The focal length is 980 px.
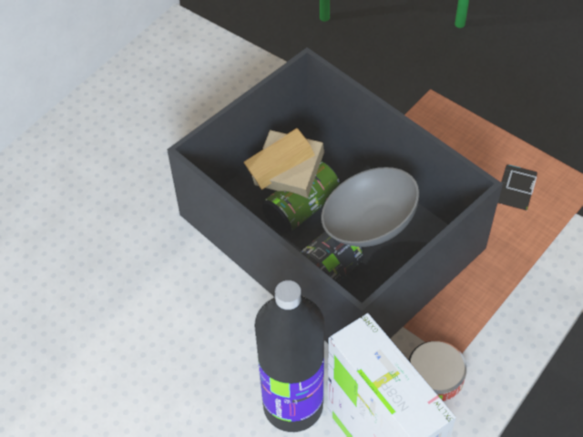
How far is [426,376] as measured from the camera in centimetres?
138.7

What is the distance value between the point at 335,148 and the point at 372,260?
0.775 ft

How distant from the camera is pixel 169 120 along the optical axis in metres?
1.726

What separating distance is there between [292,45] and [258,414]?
1.511 meters

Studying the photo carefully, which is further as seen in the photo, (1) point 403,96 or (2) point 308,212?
(1) point 403,96

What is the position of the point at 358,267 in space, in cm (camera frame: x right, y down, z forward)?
(10.5, 7.7, 153.5)

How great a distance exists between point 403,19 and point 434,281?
1456 millimetres

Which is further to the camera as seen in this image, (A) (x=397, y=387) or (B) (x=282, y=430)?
(B) (x=282, y=430)

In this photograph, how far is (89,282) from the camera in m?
1.532

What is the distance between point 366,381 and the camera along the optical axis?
3.869ft

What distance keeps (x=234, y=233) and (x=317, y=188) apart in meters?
0.167

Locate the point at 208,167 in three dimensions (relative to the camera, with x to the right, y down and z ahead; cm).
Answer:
(-13.4, -8.3, 156.5)

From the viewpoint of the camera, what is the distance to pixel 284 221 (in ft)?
5.025

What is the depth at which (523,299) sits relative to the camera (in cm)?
149.9

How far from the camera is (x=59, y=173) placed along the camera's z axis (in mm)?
1662

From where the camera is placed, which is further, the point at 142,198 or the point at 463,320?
the point at 142,198

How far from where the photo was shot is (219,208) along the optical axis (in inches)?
57.32
